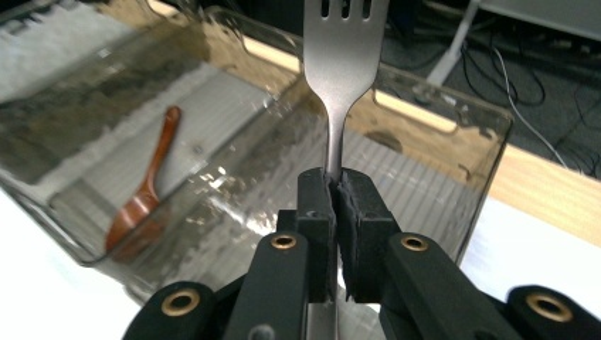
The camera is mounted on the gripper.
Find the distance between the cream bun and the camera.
can't see any cream bun
Does pixel (566, 159) appear closer to the camera than the metal fork in this picture?
no
Say the depth of pixel (535, 242).
252 millimeters
